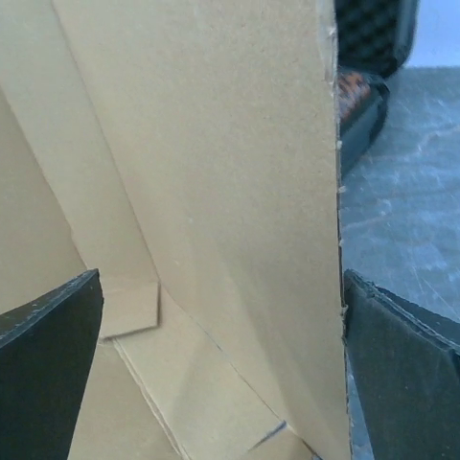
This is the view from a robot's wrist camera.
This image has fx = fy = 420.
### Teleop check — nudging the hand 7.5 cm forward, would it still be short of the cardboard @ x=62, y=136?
yes

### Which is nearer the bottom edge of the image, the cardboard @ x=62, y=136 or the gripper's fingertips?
the gripper's fingertips

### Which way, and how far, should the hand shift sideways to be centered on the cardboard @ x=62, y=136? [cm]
left 12

